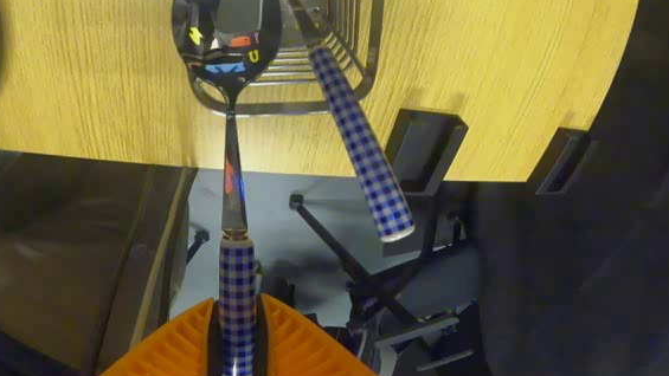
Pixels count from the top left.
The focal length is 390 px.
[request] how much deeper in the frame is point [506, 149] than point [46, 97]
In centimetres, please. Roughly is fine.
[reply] 10cm
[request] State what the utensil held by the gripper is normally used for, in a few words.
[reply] Eating or stirring food
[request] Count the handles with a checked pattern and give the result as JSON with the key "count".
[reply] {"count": 2}
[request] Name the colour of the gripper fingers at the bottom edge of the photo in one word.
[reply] Orange
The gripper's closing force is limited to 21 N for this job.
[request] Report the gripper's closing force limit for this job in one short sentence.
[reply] The closing force limit is 21 N.
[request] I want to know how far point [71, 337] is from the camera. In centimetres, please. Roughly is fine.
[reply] 23cm
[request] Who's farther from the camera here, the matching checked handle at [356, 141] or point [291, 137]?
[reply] point [291, 137]
